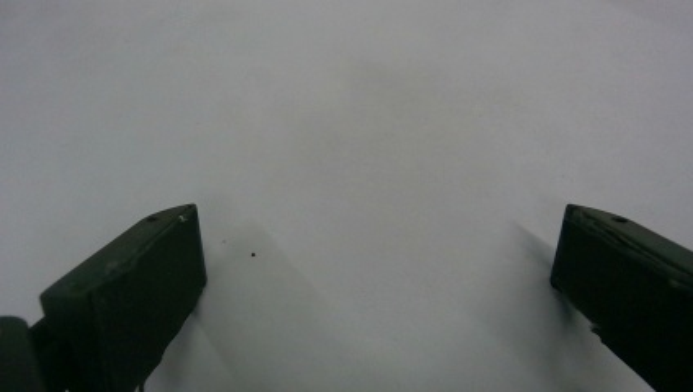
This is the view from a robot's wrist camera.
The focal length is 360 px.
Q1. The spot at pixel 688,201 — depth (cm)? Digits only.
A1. 10.5

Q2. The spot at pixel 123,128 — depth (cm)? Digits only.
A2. 11.9

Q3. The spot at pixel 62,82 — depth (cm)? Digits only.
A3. 12.9

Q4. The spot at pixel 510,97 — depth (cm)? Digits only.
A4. 12.3

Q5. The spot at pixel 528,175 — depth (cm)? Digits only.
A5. 11.0

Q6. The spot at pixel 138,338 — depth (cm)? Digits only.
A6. 6.2

